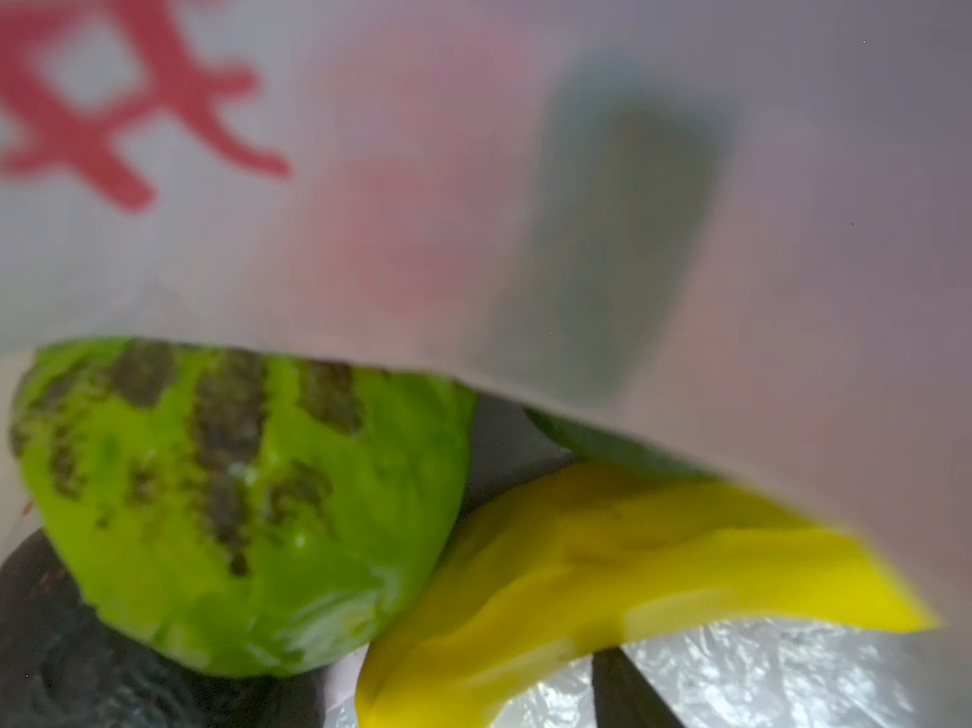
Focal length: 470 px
[INFO] the dark avocado at column 101, row 715 gripper-relative location: 6.5 cm left, 0.2 cm down and 0.7 cm back
